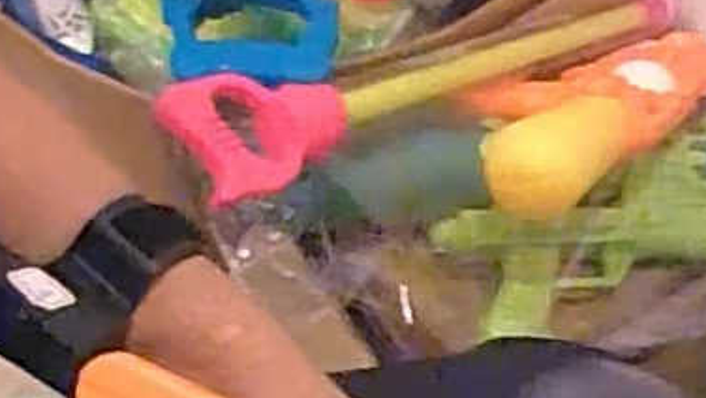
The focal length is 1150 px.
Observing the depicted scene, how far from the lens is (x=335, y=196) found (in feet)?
2.659

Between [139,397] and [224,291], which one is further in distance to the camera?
[224,291]

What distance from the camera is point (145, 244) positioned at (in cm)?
43.0

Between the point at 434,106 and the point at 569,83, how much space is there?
109 mm

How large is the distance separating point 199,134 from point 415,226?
195 millimetres

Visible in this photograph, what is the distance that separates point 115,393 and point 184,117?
369 millimetres

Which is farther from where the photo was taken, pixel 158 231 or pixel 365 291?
pixel 365 291

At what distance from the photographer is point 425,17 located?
0.966 m

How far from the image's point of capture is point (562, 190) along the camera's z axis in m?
0.784

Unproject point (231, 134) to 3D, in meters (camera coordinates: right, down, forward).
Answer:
(-0.077, -0.041, 0.730)

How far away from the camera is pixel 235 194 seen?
741mm

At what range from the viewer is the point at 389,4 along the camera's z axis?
3.001 ft

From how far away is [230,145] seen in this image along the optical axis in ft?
2.402

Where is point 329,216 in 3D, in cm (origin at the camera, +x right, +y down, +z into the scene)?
(-1.7, 1.3, 82.3)

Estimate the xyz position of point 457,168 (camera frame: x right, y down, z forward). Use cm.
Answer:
(7.8, -2.4, 87.4)

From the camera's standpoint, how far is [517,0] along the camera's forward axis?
3.054 ft

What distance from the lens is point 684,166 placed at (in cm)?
93.8

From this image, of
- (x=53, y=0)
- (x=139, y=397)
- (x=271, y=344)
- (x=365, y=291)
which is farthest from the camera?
(x=53, y=0)

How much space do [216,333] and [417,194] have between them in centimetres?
44.2

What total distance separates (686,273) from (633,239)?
7.2 centimetres

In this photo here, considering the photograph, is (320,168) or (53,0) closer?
(320,168)

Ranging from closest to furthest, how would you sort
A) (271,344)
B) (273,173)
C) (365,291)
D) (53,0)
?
(271,344)
(273,173)
(365,291)
(53,0)

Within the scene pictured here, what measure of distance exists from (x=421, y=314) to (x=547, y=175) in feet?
0.576
